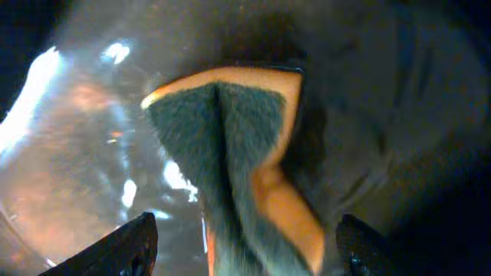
<question>How far ahead of the fingertips, along the gripper's axis, is the sponge at (231,154)?</question>
<answer>0.7 cm.</answer>
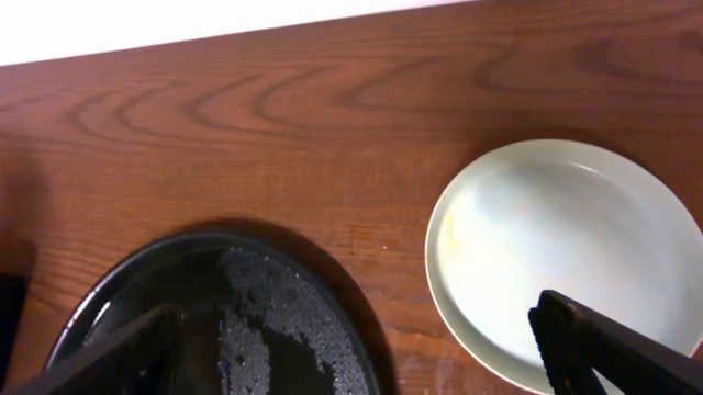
<question>How far ahead of the fingertips, along the gripper's axis, is the plates at (560,275)?</question>
<answer>15.1 cm.</answer>
